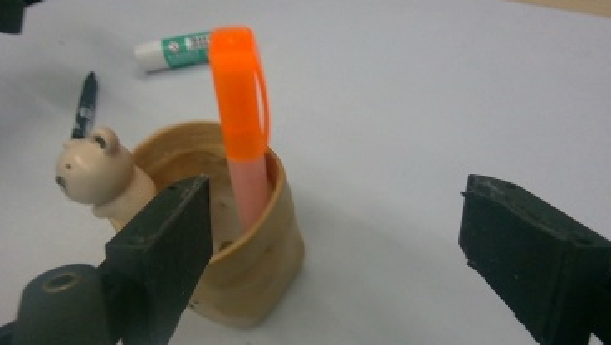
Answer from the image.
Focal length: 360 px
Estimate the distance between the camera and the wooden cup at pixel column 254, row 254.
Approximately 134 mm.
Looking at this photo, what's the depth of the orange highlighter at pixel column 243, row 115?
Somewhere near 119 mm.
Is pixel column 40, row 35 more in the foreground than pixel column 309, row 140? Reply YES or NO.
NO
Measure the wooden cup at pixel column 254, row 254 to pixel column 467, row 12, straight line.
Looks like 320 mm.
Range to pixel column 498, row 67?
Somewhere near 284 mm.
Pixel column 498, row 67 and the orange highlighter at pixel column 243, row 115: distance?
Looks like 247 mm.
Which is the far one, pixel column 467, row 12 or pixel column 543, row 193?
Pixel column 467, row 12 is the farther one.
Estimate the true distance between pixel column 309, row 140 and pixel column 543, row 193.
Somewhere around 148 mm.
